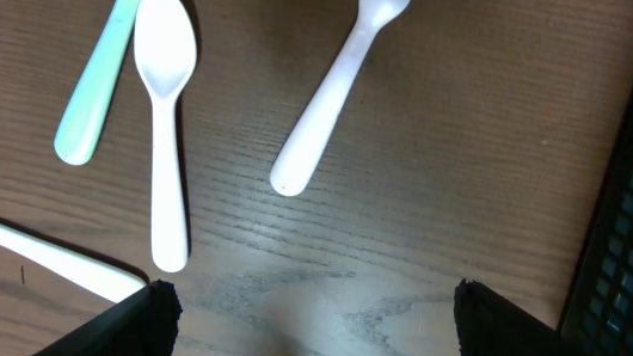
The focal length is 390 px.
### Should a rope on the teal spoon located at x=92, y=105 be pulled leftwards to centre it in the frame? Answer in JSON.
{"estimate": "no"}

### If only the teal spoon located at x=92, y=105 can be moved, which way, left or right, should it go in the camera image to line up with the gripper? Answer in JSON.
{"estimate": "right"}

